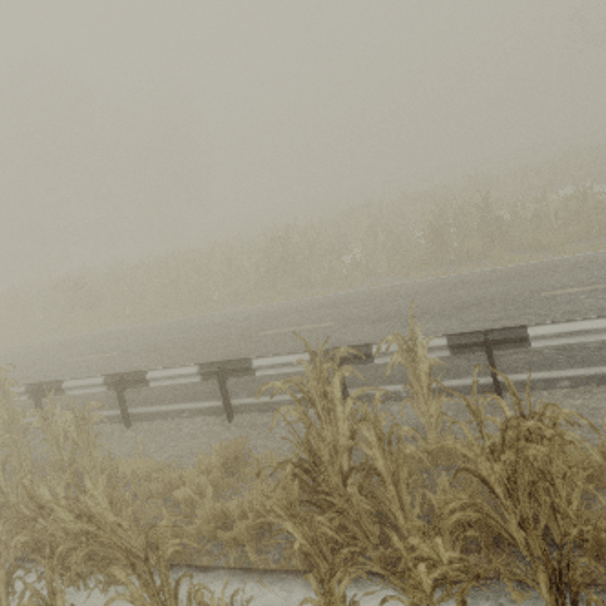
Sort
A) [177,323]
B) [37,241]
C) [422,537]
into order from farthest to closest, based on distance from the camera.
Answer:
1. [37,241]
2. [177,323]
3. [422,537]

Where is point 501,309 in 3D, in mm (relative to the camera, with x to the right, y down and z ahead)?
(3583, 12, 11721)

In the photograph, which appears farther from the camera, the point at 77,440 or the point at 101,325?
the point at 101,325

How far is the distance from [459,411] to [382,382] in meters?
1.43

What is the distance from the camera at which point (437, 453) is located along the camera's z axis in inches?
290

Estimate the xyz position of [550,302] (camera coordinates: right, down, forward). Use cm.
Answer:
(437, -13, 1151)

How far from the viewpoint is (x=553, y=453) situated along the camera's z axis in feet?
17.8

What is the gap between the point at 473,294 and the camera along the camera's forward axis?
13148 millimetres

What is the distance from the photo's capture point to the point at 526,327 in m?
8.51

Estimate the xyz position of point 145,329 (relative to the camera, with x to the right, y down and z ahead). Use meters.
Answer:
(-4.93, 0.75, 17.73)

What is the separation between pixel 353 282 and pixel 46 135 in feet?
111

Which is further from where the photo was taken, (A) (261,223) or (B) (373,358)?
(A) (261,223)

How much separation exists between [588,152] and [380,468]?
3164 cm

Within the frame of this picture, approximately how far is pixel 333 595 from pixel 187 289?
17082 mm

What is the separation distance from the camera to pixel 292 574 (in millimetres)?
6380

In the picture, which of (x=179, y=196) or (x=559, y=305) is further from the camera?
(x=179, y=196)

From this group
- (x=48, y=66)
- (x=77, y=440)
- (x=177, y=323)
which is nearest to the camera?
(x=77, y=440)

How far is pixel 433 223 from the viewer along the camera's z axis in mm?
19334

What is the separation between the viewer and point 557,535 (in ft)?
19.3
